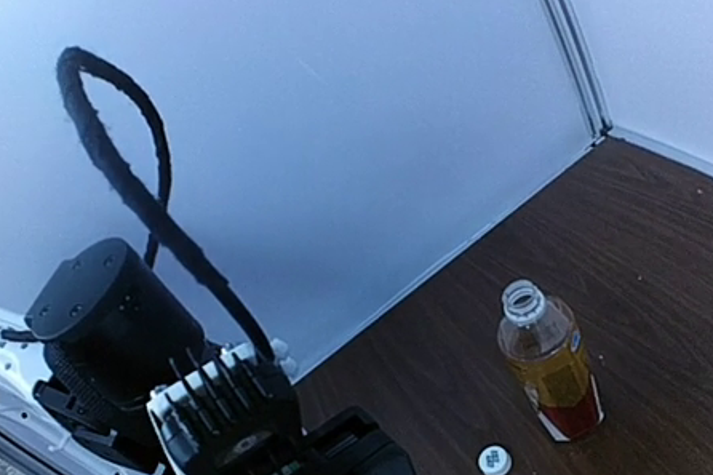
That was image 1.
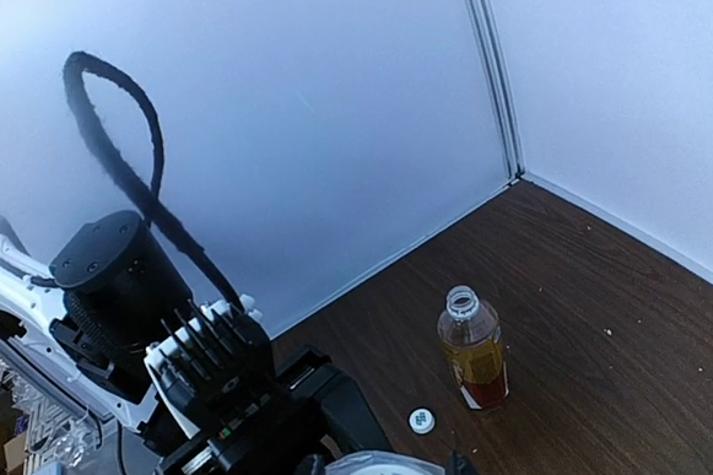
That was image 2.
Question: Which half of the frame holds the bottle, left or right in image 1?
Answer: right

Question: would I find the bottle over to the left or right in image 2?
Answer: right

